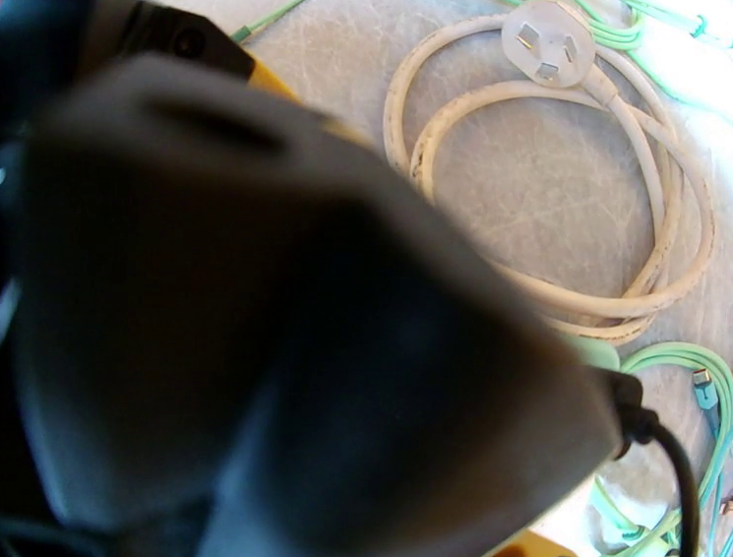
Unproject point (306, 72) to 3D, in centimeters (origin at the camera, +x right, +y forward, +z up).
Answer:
(-2.5, 15.4, 8.5)

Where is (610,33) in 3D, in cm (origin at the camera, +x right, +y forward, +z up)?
(10.8, 13.4, 11.2)

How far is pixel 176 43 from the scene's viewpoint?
5.8cm

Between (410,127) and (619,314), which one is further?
(410,127)

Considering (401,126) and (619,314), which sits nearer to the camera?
(619,314)

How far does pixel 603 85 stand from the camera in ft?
0.401

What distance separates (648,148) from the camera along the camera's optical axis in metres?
0.131

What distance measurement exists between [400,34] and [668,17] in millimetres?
154

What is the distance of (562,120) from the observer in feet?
0.474

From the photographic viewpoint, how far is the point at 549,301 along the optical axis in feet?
0.443

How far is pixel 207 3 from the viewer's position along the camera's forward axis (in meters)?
0.159

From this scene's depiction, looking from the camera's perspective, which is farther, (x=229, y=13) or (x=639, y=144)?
(x=229, y=13)

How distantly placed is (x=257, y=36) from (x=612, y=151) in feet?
0.526

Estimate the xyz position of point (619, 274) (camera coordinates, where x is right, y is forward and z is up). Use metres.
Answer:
(0.101, 0.143, 0.003)

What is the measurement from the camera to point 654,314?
13.4cm

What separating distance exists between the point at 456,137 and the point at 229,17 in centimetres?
12.2

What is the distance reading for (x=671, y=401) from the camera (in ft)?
0.460

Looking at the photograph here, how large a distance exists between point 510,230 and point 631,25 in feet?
0.440

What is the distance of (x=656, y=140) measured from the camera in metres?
0.135

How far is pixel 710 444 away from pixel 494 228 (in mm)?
162
